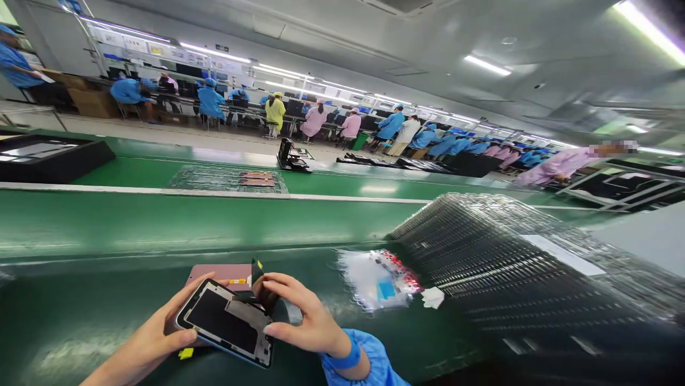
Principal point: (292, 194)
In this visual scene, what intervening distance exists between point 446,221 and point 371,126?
5.662 meters

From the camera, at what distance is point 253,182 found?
803mm

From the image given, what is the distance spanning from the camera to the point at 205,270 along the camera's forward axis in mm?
387

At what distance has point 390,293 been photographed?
42.5 centimetres

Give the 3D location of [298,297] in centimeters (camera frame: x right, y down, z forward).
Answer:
(0.9, 19.0, 23.4)

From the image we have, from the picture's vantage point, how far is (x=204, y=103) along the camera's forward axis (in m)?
3.130

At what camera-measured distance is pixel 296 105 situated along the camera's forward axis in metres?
4.074

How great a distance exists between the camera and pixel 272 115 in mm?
3573

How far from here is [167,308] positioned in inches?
8.67

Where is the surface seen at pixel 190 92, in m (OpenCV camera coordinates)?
(-2.102, -2.829, 3.503)

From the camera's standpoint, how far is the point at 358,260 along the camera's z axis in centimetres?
49.4

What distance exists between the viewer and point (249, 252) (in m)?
0.460

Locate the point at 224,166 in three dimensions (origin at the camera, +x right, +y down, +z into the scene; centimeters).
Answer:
(-35.5, -19.5, 89.4)
